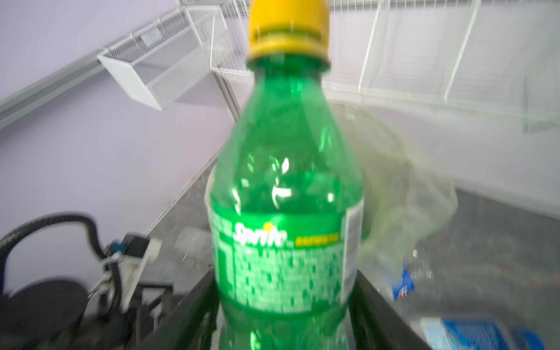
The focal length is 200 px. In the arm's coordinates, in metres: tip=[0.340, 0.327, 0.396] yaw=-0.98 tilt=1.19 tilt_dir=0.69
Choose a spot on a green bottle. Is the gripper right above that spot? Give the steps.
Green bottle: pixel (263, 276)
Where the gripper would land: (280, 280)
Offset right in the picture ~ 0.002 m
Offset up in the picture ~ -0.006 m (as if seen from straight overhead; perspective puts the point's pixel above the landing spot)
Picture right, in the arm's axes = (cos(yaw), sin(yaw)) = (cos(-0.98), sin(-0.98)) = (0.557, -0.830)
Picture up, in the arm's axes = (-sin(yaw), cos(yaw)) = (0.830, 0.557)
Move = offset right * picture right + offset up * picture up = 0.002 * (0.557, -0.830) + (-0.006) * (0.830, 0.557) = (-0.004, -0.005) m
Goal = tip + move = (0.340, 0.327) + (-0.004, -0.005) = (0.336, 0.322) m
Length of the move = sqrt((-0.004)**2 + (-0.005)**2) = 0.006 m
Lined up (within 0.02 m)? 0.006 < 0.02, so yes
